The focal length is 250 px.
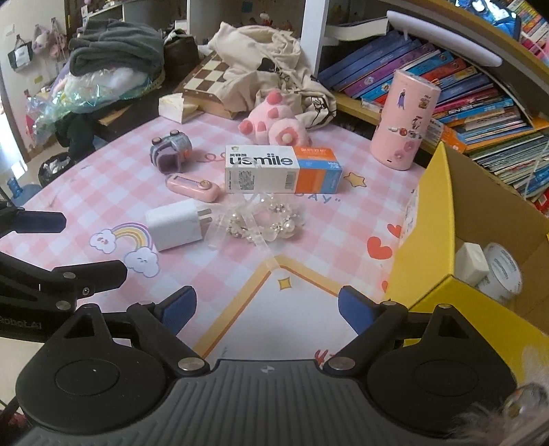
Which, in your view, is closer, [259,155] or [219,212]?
[219,212]

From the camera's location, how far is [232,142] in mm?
397

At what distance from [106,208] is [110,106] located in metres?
0.31

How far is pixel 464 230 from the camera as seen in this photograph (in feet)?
0.94

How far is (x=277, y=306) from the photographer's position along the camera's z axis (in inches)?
8.93

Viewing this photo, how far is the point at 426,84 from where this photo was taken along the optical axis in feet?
0.93

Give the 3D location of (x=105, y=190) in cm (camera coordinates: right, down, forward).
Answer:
(-22.3, -5.3, 30.7)

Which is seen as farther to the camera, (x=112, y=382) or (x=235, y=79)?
(x=235, y=79)

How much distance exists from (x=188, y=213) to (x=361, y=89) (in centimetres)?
47.4

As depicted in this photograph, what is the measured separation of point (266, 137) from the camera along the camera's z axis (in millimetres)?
351

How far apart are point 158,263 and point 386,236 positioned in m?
0.27

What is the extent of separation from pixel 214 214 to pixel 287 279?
0.11m

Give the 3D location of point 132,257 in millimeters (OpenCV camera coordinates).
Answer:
(-139, 31, 245)

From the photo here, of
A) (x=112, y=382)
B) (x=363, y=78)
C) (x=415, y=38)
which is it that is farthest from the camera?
(x=363, y=78)

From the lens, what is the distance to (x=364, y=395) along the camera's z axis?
4.3 centimetres

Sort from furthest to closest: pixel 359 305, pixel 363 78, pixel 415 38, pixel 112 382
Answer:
pixel 363 78 → pixel 415 38 → pixel 359 305 → pixel 112 382

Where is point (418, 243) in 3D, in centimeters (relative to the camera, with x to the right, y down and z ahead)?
(14.1, 1.4, 20.6)

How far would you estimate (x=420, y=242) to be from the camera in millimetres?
201

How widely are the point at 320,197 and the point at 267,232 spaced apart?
10.2 cm

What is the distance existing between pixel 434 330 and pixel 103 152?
0.48m

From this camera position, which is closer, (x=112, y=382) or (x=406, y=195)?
(x=112, y=382)

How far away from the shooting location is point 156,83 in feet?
1.52

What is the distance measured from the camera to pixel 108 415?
0.107 ft
